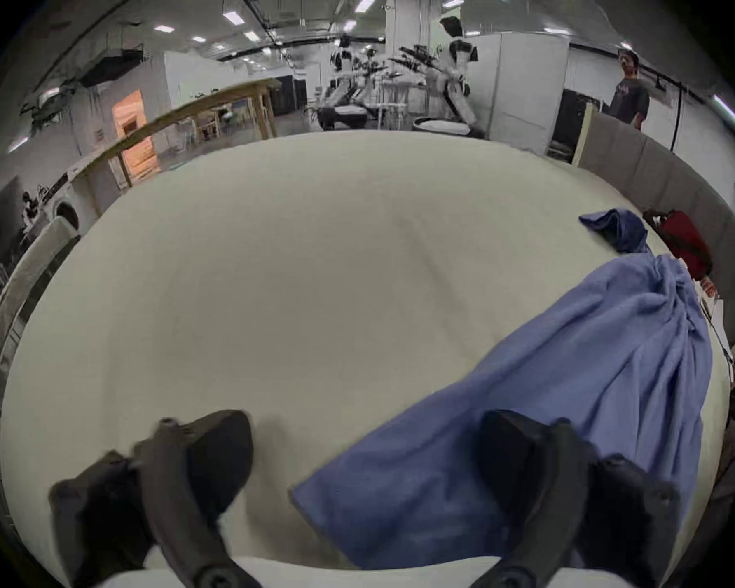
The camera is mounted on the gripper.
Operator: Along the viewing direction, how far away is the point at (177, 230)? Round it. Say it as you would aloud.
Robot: twenty-nine centimetres
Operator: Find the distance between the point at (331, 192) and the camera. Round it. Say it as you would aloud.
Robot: twenty-nine centimetres
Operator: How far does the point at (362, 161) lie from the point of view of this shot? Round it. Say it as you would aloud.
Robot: thirty-nine centimetres
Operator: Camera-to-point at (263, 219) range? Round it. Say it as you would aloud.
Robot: twenty-five centimetres
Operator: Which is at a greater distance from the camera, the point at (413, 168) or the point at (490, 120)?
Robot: the point at (490, 120)
